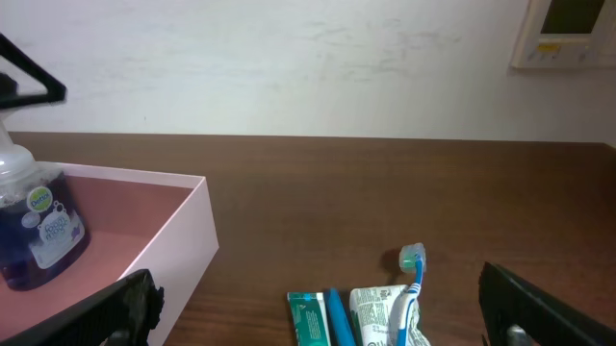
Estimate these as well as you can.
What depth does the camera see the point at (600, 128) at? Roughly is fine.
From the lens, the point at (600, 128) is about 60 centimeters away.
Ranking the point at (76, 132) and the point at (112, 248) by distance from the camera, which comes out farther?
Comparing the point at (76, 132) with the point at (112, 248), the object at greater depth is the point at (76, 132).
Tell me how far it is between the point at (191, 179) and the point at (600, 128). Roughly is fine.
The distance separating the point at (191, 179) and the point at (600, 128) is roughly 75 centimeters.
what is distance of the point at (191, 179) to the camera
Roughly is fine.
The depth of the point at (191, 179) is 30 centimeters.
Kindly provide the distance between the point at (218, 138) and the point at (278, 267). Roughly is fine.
The distance from the point at (218, 138) to the point at (278, 267) is 37 centimeters.
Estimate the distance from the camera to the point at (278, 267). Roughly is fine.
From the viewpoint of this photo, the point at (278, 267) is 33 centimeters away.
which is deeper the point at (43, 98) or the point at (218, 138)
Depth comparison of the point at (43, 98) and the point at (218, 138): the farther is the point at (218, 138).
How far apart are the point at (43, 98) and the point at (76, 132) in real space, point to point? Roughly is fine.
Going straight from the point at (43, 98) to the point at (76, 132) covers 48 centimeters.
